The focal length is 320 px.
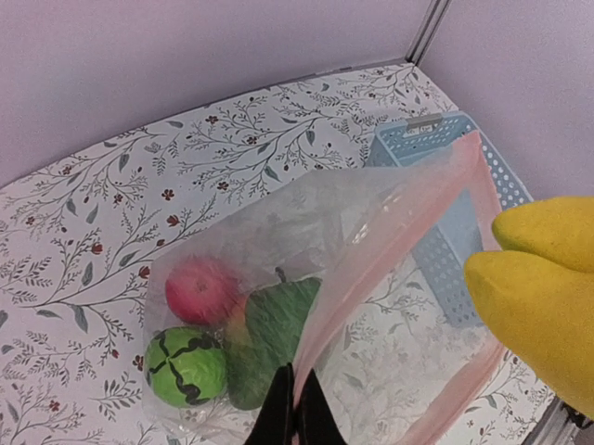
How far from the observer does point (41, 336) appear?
276 mm

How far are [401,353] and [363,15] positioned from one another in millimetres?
565

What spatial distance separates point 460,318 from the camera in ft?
1.17

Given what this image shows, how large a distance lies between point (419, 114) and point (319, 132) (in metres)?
0.22

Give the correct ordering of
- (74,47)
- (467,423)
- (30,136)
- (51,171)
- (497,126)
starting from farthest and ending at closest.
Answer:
(497,126) → (51,171) → (30,136) → (467,423) → (74,47)

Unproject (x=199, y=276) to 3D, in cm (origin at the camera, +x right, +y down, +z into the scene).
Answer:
(-9.6, 5.8, 30.7)

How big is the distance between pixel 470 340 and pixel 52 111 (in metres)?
0.65

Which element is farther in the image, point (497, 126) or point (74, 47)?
point (497, 126)

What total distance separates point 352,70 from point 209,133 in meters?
0.33

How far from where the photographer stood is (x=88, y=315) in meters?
0.30

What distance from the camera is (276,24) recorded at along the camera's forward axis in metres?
0.43

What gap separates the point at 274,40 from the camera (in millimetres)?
459

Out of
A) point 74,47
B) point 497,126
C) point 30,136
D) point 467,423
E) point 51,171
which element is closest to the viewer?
point 74,47

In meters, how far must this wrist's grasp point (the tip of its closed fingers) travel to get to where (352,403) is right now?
0.27

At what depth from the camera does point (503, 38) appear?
0.47m

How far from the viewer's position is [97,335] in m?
0.30

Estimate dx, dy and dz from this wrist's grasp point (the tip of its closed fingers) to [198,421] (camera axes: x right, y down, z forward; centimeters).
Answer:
(-10.1, 16.0, 18.1)

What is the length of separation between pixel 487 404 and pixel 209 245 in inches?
16.69

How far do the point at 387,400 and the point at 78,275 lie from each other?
39.6 cm

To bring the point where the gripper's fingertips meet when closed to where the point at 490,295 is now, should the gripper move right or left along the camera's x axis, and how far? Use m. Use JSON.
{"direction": "right", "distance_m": 0.062}

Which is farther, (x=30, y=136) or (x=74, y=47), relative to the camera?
(x=30, y=136)

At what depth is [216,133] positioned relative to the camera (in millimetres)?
451

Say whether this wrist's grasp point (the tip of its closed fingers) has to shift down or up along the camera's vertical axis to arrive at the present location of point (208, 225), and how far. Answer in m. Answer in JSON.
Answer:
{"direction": "up", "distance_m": 0.043}

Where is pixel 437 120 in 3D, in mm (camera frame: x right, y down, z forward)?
(220, -150, 435)

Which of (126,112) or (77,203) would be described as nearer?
(77,203)

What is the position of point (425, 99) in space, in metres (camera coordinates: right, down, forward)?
(0.271, -0.246, 0.584)

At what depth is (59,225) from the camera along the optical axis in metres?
0.34
